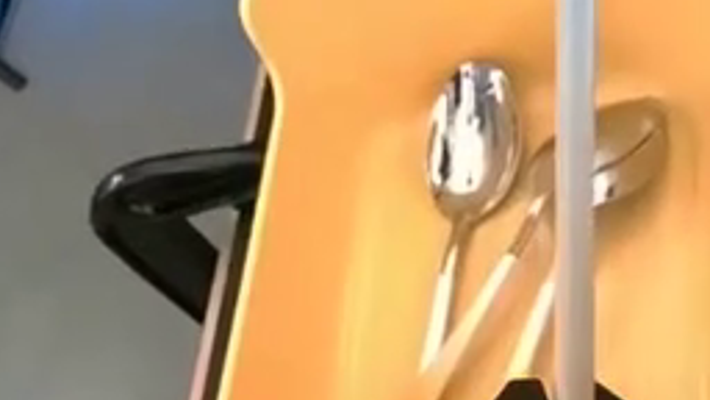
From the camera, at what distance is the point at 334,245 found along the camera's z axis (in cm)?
29.3

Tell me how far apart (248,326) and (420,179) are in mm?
90

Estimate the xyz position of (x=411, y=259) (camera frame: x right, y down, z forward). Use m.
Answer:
(0.020, 0.020, 0.295)

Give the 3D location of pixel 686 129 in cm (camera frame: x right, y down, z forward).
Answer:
(10.5, -2.3, 27.6)

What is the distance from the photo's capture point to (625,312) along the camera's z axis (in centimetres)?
25.7

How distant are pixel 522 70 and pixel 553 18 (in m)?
0.021

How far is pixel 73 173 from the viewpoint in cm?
167.2

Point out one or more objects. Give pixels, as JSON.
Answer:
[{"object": "silver spoon", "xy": [581, 56]}]

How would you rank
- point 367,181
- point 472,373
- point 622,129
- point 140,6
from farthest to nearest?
point 140,6 > point 367,181 > point 622,129 > point 472,373

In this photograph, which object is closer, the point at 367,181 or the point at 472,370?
the point at 472,370

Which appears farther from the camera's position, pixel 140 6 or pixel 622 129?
pixel 140 6

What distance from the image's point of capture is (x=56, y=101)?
5.928ft

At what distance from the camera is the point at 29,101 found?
1838 millimetres

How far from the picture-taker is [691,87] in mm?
272

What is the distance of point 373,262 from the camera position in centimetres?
29.8

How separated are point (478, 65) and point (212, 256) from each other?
125 millimetres

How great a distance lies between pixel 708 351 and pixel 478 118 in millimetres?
106

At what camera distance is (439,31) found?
30.0 centimetres
